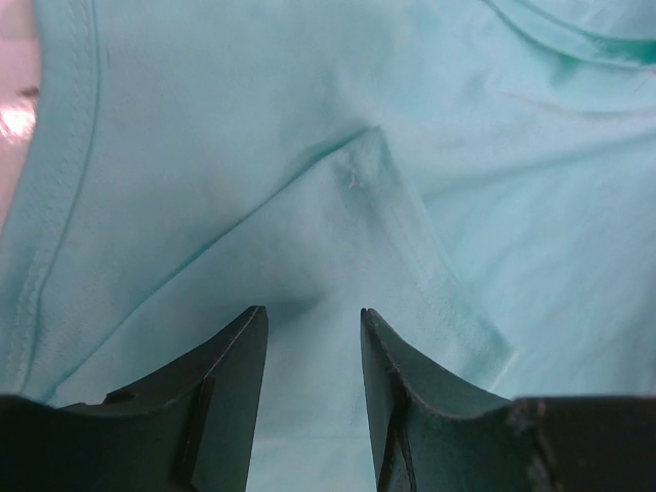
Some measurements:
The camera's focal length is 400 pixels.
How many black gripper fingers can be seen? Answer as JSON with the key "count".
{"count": 2}
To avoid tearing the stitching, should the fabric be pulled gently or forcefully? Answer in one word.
Gently
The spot near x=73, y=155, left of the hand or right of it?
Left.
tool tip to the spot near x=574, y=32, distance please
0.183m.
For this frame, decide whether the end effector is aligned with the spot near x=420, y=256 to within 0.02m. (yes/no)
no
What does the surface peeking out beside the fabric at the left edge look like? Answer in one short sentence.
It is a pale pinkish surface with a shiny highlight.
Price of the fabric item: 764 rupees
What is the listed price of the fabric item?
764 rupees
